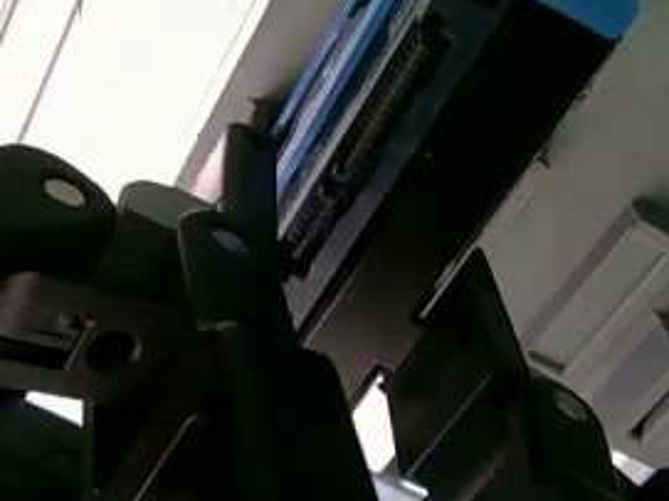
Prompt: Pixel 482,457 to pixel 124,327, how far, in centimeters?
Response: About 4.9 cm, straight-line.

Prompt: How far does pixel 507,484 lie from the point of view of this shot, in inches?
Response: It's roughly 4.5 in from the lens.

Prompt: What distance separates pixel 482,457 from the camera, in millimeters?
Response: Close to 125 mm.

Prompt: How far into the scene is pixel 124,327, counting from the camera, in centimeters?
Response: I'd estimate 11.1 cm.

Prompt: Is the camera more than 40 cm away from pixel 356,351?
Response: nope

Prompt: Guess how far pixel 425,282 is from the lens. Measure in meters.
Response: The camera is 0.143 m from pixel 425,282.

